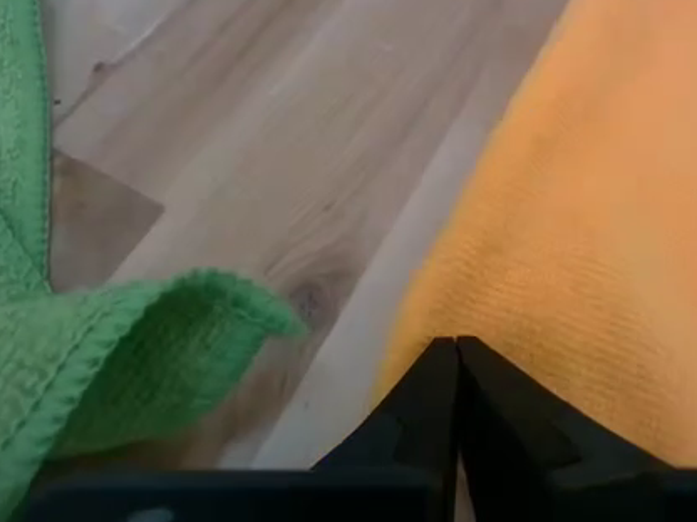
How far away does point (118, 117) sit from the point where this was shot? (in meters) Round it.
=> Around 0.12m
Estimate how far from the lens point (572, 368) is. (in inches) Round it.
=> Around 4in
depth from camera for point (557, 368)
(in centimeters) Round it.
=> Around 11cm
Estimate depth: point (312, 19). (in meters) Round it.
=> Around 0.13m
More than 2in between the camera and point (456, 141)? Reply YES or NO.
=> YES
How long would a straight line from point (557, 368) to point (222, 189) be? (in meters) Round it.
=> Around 0.08m
